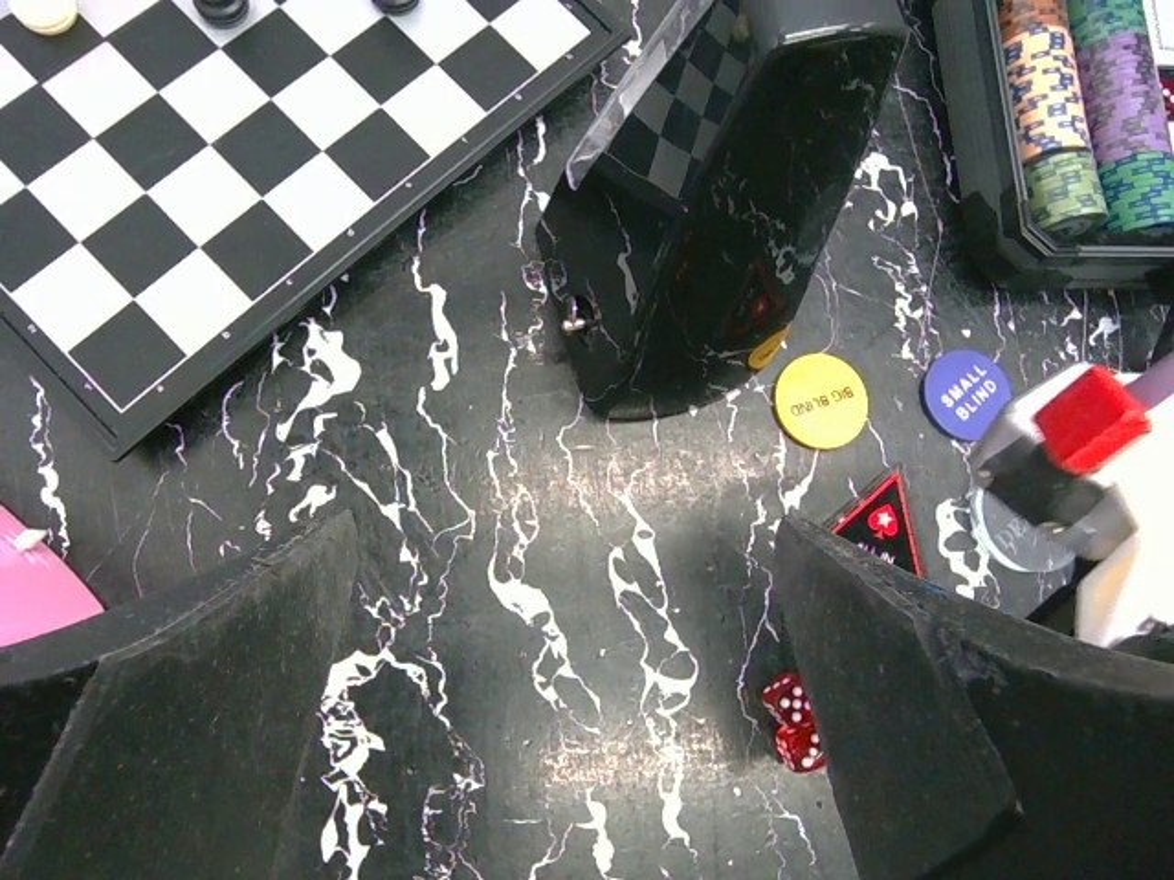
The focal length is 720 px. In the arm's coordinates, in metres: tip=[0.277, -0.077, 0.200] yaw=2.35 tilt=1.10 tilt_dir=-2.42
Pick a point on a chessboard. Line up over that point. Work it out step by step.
Chessboard: at (197, 173)
Where the gripper would land: (517, 574)
Error right in the picture ≈ -0.152 m
Error up in the picture ≈ 0.175 m
Picture right, in the arm's axes = (cos(yaw), sin(yaw)) = (cos(2.35), sin(2.35)) = (-0.703, 0.711)
Picture up, in the arm's axes = (-sin(yaw), cos(yaw)) = (-0.711, -0.703)
Move = error right × picture right + error up × picture up = -0.152 × (-0.703, 0.711) + 0.175 × (-0.711, -0.703) = (-0.018, -0.231) m
Target = tip + move = (0.277, -0.077) + (-0.018, -0.231) = (0.259, -0.308) m
Length of the move = √((-0.018)² + (-0.231)²) = 0.232 m
Already lined up (within 0.02 m)? 0.232 ≥ 0.02, so no
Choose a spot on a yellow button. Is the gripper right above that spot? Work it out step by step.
Yellow button: at (820, 398)
Where the gripper would land: (517, 574)
Error right in the picture ≈ 0.147 m
Error up in the picture ≈ 0.087 m
Picture right, in the arm's axes = (cos(yaw), sin(yaw)) = (cos(2.35), sin(2.35)) = (-0.703, 0.711)
Picture up, in the arm's axes = (-sin(yaw), cos(yaw)) = (-0.711, -0.703)
Move = error right × picture right + error up × picture up = 0.147 × (-0.703, 0.711) + 0.087 × (-0.711, -0.703) = (-0.165, 0.043) m
Target = tip + move = (0.277, -0.077) + (-0.165, 0.043) = (0.112, -0.034) m
Length of the move = √((-0.165)² + 0.043²) = 0.171 m
Lined up (within 0.02 m)? 0.171 ≥ 0.02, so no
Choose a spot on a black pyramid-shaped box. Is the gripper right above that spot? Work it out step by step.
Black pyramid-shaped box: at (699, 197)
Where the gripper would land: (517, 574)
Error right in the picture ≈ 0.041 m
Error up in the picture ≈ 0.099 m
Picture right, in the arm's axes = (cos(yaw), sin(yaw)) = (cos(2.35), sin(2.35)) = (-0.703, 0.711)
Picture up, in the arm's axes = (-sin(yaw), cos(yaw)) = (-0.711, -0.703)
Move = error right × picture right + error up × picture up = 0.041 × (-0.703, 0.711) + 0.099 × (-0.711, -0.703) = (-0.099, -0.040) m
Target = tip + move = (0.277, -0.077) + (-0.099, -0.040) = (0.178, -0.117) m
Length of the move = √((-0.099)² + (-0.040)²) = 0.107 m
Lined up (within 0.02 m)? 0.107 ≥ 0.02, so no
